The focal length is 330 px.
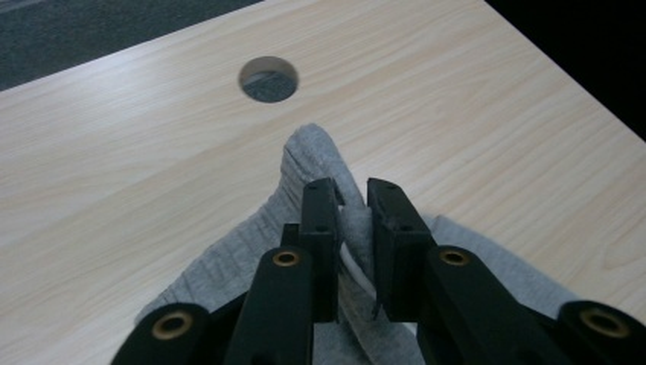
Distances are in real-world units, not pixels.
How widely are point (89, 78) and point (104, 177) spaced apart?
9.2 centimetres

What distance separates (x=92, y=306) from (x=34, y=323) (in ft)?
0.097

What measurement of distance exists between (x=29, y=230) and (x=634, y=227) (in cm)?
43.9

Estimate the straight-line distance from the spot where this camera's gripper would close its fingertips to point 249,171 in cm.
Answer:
14.6

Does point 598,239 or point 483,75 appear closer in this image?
point 598,239

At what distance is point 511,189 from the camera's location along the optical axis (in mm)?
263

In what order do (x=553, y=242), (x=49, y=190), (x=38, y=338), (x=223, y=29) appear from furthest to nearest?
(x=223, y=29)
(x=553, y=242)
(x=49, y=190)
(x=38, y=338)

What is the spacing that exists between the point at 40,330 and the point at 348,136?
0.232m

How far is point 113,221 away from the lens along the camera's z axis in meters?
0.216

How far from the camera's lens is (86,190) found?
0.222 meters

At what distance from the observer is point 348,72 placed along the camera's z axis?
29.4 cm

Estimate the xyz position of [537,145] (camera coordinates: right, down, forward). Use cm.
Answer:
(18.8, -3.2, 28.6)

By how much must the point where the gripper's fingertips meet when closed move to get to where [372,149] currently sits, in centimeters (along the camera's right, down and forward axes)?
(3.0, -3.2, 15.0)

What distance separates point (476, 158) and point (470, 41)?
13.9 centimetres

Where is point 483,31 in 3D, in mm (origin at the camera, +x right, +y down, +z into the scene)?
(169, -157, 341)

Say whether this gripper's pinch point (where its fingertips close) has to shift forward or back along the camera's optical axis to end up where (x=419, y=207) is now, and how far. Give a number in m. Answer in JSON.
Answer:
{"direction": "forward", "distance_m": 0.134}

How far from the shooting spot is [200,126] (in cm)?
25.4

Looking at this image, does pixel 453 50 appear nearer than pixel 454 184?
No

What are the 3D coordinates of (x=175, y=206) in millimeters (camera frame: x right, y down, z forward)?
(-100, 17, 225)

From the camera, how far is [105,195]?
0.729 feet

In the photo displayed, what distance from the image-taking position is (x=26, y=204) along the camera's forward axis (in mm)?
213

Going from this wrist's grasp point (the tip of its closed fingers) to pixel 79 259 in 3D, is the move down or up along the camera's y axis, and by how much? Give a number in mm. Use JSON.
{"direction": "down", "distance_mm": 42}

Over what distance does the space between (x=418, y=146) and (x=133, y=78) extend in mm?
238

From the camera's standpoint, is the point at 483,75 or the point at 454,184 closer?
the point at 454,184

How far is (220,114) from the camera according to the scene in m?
0.260

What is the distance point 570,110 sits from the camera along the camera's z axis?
12.16 inches

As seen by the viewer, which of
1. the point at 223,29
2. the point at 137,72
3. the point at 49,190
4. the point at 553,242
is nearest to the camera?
the point at 49,190
